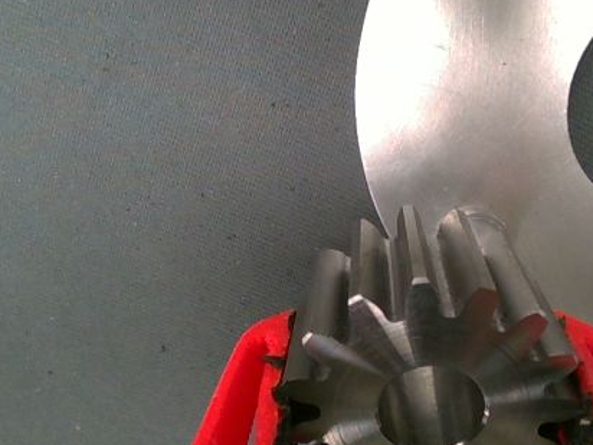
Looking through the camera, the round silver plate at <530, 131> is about 11.1 centimeters away.
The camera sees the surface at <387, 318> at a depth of 7.2 centimeters.
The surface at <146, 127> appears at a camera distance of 12.8 centimeters.
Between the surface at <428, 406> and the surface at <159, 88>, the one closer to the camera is the surface at <428, 406>.
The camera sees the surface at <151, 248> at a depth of 14.0 centimeters.
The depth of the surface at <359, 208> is 12.9 centimeters.
